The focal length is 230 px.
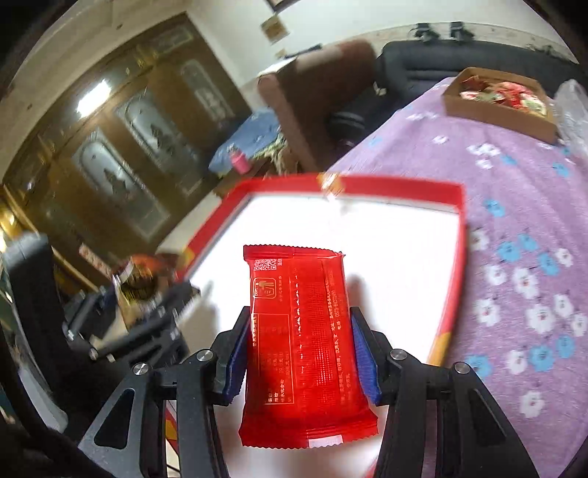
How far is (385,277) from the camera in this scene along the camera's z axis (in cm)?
14.9

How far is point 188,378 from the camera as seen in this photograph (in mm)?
61

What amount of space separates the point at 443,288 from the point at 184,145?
10.056 ft

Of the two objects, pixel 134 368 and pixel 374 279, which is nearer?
pixel 134 368

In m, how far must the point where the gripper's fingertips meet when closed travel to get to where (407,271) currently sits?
0.078

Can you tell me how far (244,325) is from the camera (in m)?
0.098

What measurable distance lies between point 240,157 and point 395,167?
3.612ft

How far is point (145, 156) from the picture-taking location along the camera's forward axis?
2088 millimetres

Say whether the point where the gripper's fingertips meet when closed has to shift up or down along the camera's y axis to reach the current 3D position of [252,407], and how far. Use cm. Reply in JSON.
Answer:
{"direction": "down", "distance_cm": 3.1}

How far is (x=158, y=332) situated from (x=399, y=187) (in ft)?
0.674

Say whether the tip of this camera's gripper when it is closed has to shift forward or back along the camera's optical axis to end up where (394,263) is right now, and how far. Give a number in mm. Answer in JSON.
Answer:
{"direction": "forward", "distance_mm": 23}

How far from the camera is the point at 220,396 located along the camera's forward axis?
63mm

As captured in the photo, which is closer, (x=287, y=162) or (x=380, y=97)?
(x=380, y=97)

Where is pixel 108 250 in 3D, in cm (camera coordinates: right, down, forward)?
(-245.7, -4.0, 212.6)

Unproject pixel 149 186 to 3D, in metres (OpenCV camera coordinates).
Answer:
(-1.865, -0.829, 2.255)

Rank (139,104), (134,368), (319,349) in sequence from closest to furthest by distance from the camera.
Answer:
1. (134,368)
2. (319,349)
3. (139,104)

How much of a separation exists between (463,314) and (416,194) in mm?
97

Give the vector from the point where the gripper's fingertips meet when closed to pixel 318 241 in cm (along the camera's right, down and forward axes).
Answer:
(1.5, -4.7, 6.7)

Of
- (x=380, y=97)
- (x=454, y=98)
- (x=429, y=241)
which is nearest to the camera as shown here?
(x=429, y=241)

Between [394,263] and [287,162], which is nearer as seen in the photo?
[394,263]

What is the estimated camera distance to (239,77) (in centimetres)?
231.2

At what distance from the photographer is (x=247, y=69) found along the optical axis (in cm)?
210.4

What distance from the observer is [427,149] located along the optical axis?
222mm

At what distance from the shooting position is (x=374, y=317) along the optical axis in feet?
0.443

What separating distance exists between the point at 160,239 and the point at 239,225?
2907 millimetres

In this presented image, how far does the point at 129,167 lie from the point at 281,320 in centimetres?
297.6

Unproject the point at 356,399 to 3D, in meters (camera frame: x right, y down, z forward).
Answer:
(0.026, 0.066, 0.085)
